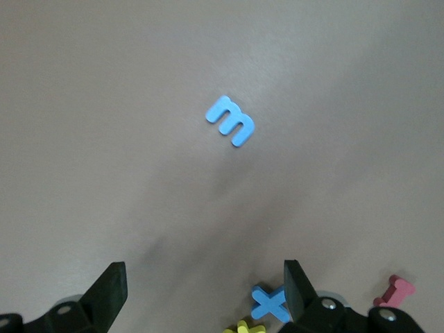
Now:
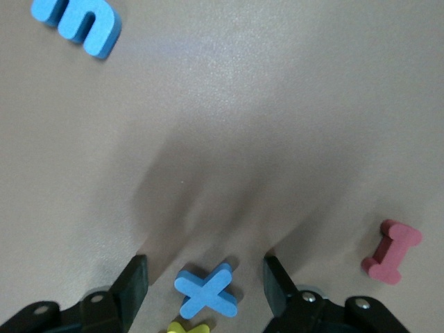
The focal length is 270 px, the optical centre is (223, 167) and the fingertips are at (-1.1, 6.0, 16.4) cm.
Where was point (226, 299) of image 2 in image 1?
[284, 309]
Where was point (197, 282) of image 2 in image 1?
[267, 295]
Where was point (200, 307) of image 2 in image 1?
[265, 312]
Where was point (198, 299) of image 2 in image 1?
[265, 306]
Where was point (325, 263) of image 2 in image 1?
[349, 296]
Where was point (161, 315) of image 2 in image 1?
[235, 313]
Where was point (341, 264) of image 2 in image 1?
[360, 299]
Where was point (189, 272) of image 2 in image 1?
[261, 288]
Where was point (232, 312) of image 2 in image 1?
[285, 319]
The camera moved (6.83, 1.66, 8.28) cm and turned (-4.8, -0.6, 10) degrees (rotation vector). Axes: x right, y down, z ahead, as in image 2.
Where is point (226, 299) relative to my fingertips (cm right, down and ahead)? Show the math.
In image 1: (284, 309)
Lens distortion: small
Without the rotation = (284, 309) rotated by (4.8, 0.6, -10) degrees = (306, 269)
Shift in x = 306 − 226 = 80 px
Pixels from centre = 306 − 223 = 83 px
Depth = (focal length × move right − pixels from centre × move ahead) / shift = (270 × 6.83 − 83 × 8.28) / 80 = (1844.1 − 687.24) / 80 = 1156.86 / 80 = 14.5 cm
Right of the camera = (x − centre x) × depth / focal length = (226 − 223) × 14.5 / 270 = 0.2 cm
Down from the camera = (y − centre y) × depth / focal length = (299 − 167) × 14.5 / 270 = 7.1 cm
From the fingertips = (right, down, depth) − fingertips = (0.2, 7.1, 14.5) − (-1.1, 6.0, 16.4) = (1.3, 1.1, -1.9) cm
Between the fingers? yes
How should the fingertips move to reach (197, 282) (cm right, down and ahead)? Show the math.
In image 1: (267, 295)
Lens distortion: small
Without the rotation = (267, 295) rotated by (4.8, 0.6, -10) degrees = (287, 259)
Shift in x = 287 − 197 = 90 px
Pixels from centre = 287 − 223 = 64 px
Depth = (focal length × move right − pixels from centre × move ahead) / shift = (270 × 6.83 − 64 × 8.28) / 90 = (1844.1 − 529.92) / 90 = 1314.18 / 90 = 14.6 cm
Right of the camera = (x − centre x) × depth / focal length = (197 − 223) × 14.6 / 270 = -1.4 cm
Down from the camera = (y − centre y) × depth / focal length = (282 − 167) × 14.6 / 270 = 6.2 cm
From the fingertips = (right, down, depth) − fingertips = (-1.4, 6.2, 14.6) − (-1.1, 6.0, 16.4) = (-0.3, 0.2, -1.8) cm
Between the fingers? yes
